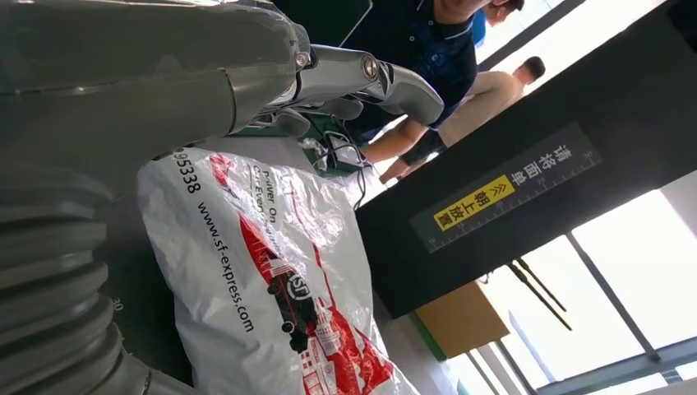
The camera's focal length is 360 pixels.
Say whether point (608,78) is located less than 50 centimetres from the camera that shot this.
yes
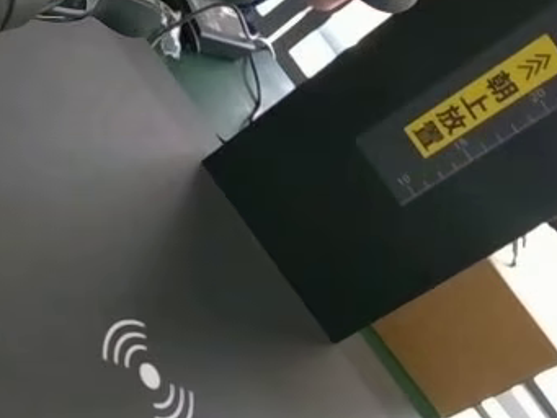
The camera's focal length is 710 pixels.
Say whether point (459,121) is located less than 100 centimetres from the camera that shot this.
yes
